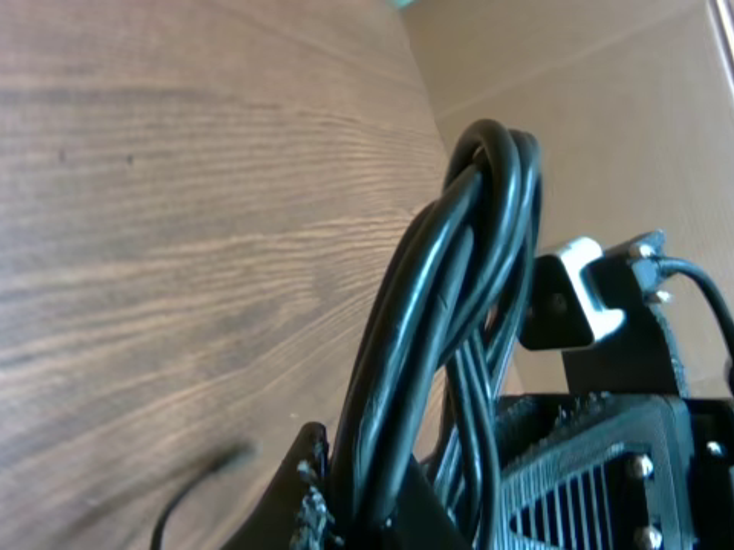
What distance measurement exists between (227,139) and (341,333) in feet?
0.65

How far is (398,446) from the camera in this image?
76 mm

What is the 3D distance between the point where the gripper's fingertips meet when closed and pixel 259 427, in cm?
26.8

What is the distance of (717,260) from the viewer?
0.76 metres

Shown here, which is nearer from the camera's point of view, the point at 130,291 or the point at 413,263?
the point at 413,263

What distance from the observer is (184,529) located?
275 mm

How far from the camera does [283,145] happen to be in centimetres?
46.4

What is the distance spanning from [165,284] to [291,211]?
0.16 meters

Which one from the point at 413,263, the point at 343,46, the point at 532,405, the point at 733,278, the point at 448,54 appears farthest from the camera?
the point at 448,54

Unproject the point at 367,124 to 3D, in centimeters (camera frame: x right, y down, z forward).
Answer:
(0.1, -19.6, 64.6)

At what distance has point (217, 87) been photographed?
1.329 feet

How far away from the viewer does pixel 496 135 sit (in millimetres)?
99

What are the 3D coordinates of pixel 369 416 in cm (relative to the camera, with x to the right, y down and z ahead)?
(0.0, 2.2, 7.6)

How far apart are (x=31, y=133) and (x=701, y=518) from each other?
337 millimetres

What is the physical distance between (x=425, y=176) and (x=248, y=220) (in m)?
0.44

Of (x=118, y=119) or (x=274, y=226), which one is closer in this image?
(x=118, y=119)

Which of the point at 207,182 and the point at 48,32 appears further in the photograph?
the point at 207,182

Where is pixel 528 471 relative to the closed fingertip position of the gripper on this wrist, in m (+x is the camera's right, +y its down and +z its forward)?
(0.047, 0.021, 0.044)

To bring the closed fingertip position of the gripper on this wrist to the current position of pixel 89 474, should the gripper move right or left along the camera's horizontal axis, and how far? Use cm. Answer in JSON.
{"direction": "left", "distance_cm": 13.4}

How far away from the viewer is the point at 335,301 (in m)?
0.47

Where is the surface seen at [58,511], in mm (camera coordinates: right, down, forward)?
(-142, 109, 225)

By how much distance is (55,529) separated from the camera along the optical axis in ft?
0.73

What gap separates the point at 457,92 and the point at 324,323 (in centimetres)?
61.8

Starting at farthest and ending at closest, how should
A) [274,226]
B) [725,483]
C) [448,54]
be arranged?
[448,54]
[274,226]
[725,483]

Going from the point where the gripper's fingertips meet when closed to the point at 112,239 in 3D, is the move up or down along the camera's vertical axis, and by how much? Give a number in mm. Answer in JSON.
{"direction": "up", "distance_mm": 55}

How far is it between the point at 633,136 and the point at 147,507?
0.82 metres

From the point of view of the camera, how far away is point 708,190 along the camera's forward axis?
75.0 centimetres
